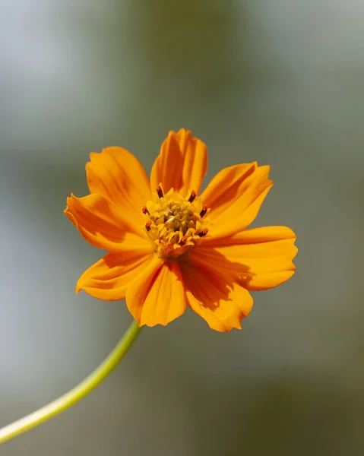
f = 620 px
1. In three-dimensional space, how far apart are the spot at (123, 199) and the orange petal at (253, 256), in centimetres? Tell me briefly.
The distance from the spot at (123, 199) to the orange petal at (253, 256) is 3.1 centimetres.
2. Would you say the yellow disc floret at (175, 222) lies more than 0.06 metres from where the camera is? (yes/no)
Yes.
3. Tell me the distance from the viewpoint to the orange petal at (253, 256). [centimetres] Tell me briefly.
In this image, the depth of the orange petal at (253, 256) is roughly 13.6 centimetres.
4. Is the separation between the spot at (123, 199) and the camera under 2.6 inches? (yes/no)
No.
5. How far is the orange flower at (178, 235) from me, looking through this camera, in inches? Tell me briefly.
Measured from the camera, the orange flower at (178, 235) is 5.2 inches away.
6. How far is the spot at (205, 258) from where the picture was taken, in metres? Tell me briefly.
The camera is separated from the spot at (205, 258) by 0.136 metres.
